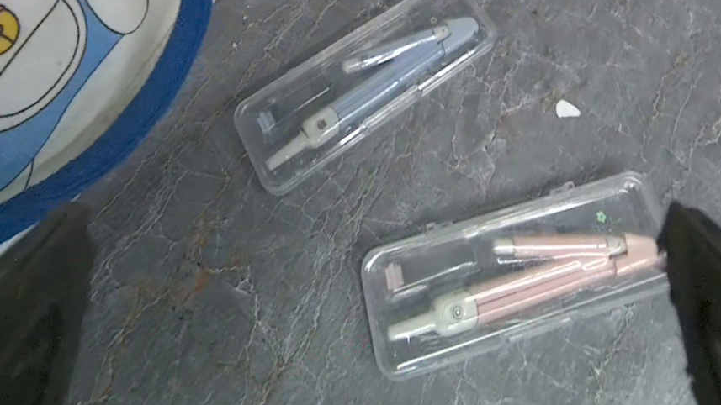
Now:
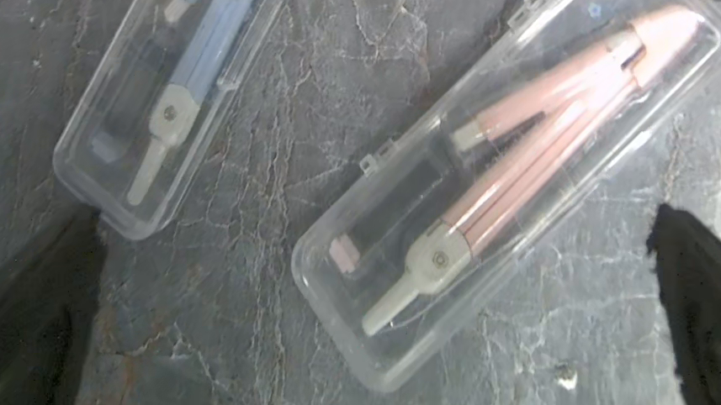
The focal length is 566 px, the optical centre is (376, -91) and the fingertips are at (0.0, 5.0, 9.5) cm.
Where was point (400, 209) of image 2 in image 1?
[440, 268]
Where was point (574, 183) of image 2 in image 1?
[556, 309]
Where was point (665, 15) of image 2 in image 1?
[646, 241]
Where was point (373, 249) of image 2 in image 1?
[412, 285]
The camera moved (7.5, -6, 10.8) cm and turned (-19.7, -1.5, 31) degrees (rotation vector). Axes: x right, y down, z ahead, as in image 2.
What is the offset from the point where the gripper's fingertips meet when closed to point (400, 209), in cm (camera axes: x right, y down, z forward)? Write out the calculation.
Match in image 1: (440, 268)
Lens distortion: small
Corrected for the turn = (440, 268) rotated by (19.7, 1.5, -31) degrees = (554, -29)
Disparity in y = -29 − 209 = -238 px
Pixels from centre = -29 − (-91) = 62 px
Depth = (focal length × move down − pixels from centre × move ahead) / disparity = (566 × (-6) − 62 × 10.8) / (-238) = (-3396 − 669.6) / (-238) = -4065.6 / (-238) = 17.1 cm
Right of the camera ≈ 0.7 cm
Down from the camera ≈ 8.5 cm
From the fingertips = (right, down, depth) − fingertips = (0.7, 8.5, 17.1) − (0.0, 5.0, 9.5) = (0.7, 3.5, 7.6) cm
Between the fingers? no
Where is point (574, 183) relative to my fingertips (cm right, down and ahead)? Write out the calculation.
Match in image 1: (556, 309)
Lens distortion: small
Corrected for the turn = (556, 309) rotated by (19.7, 1.5, -31) degrees = (661, -51)
Disparity in y = -51 − 183 = -234 px
Pixels from centre = -51 − (-91) = 40 px
Depth = (focal length × move down − pixels from centre × move ahead) / disparity = (566 × (-6) − 40 × 10.8) / (-234) = (-3396 − 432) / (-234) = -3828 / (-234) = 16.4 cm
Right of the camera ≈ 5.7 cm
Down from the camera ≈ 7.5 cm
From the fingertips = (right, down, depth) − fingertips = (5.7, 7.5, 16.4) − (0.0, 5.0, 9.5) = (5.7, 2.5, 6.9) cm
Between the fingers? no
